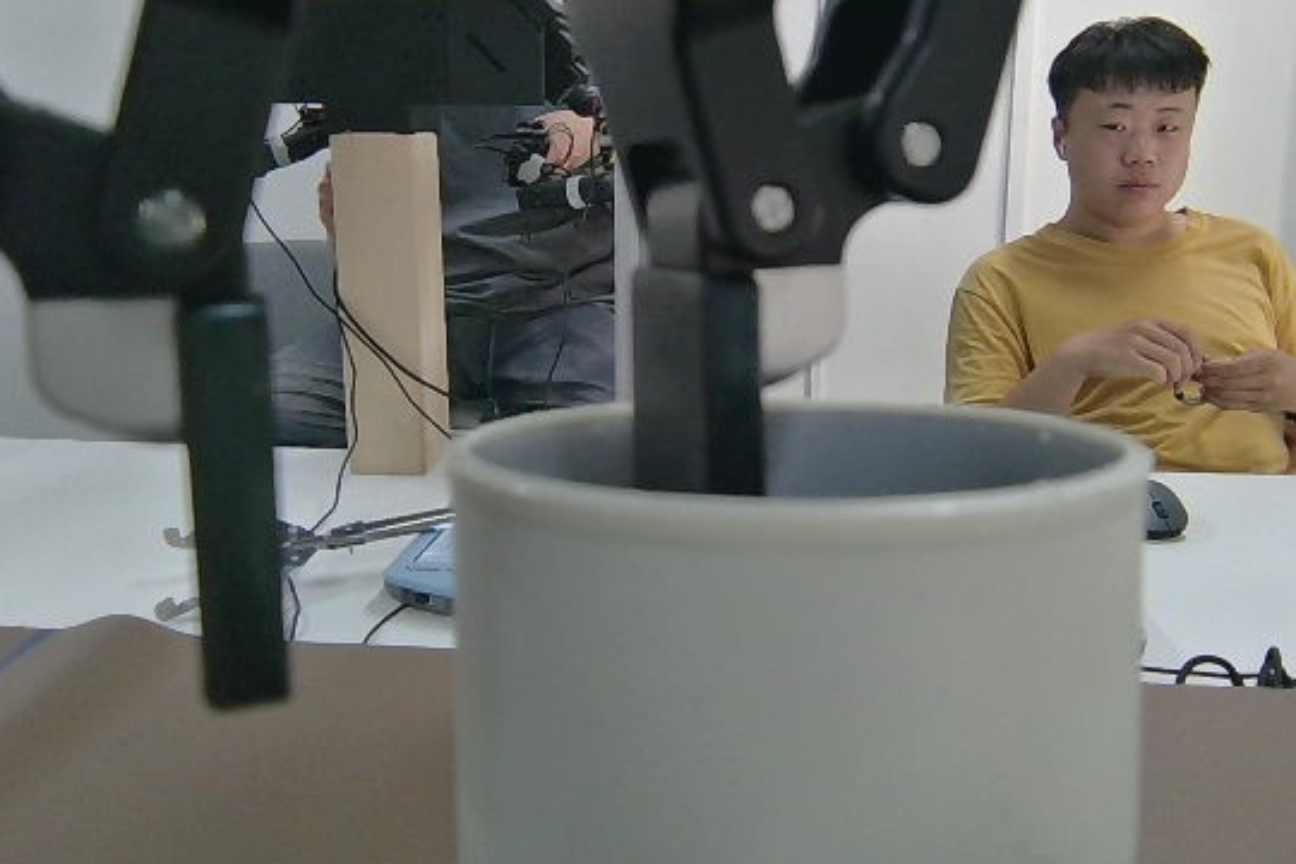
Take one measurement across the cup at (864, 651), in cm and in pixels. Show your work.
True size ≈ 7.7 cm
Opposite edges: (459, 651), (1138, 651)
Apparent size = 1138 − 459 = 679 px
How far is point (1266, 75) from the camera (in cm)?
239.3
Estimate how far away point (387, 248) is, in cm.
126.1
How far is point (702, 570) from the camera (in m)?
0.106
